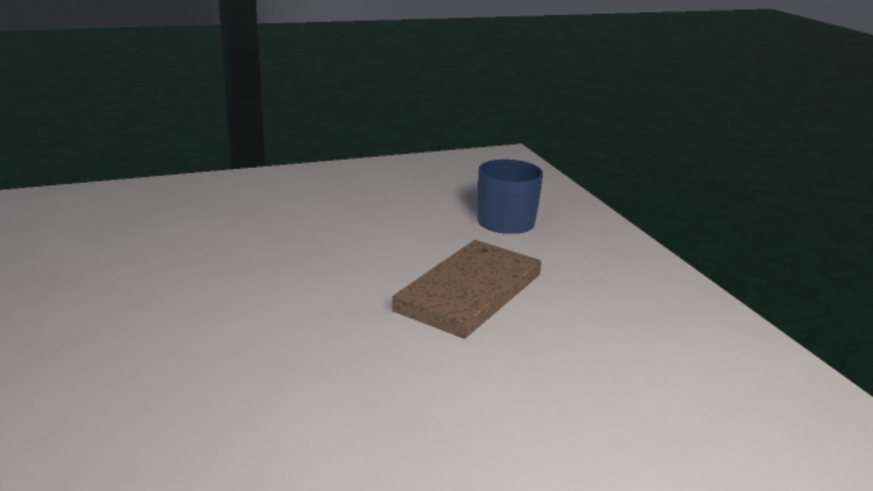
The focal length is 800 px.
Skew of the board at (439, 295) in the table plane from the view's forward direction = 32 degrees
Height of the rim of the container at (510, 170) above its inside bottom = 1.8 in
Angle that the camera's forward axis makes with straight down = 64 degrees
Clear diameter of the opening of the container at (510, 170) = 2.1 in
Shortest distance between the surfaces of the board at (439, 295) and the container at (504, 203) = 1.8 in
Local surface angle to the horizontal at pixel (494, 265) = 0 degrees
